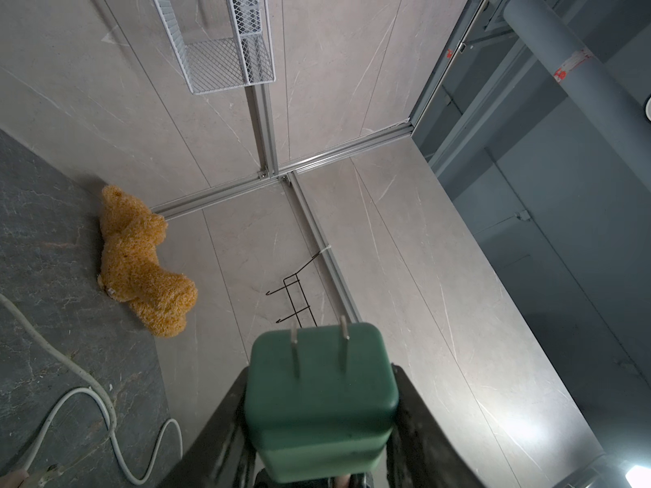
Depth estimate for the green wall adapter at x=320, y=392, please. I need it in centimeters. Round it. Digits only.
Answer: 8
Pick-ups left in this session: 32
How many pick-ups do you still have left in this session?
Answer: 32 pick-ups
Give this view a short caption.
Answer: Gripper holding a pronged block near a tiled wall
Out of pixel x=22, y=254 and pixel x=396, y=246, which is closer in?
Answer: pixel x=22, y=254
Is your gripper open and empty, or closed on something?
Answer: Closed on something
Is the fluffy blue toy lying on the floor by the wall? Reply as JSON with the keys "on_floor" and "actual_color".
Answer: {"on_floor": true, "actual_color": "orange-brown"}
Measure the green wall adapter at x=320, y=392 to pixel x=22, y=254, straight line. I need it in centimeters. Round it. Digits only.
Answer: 51
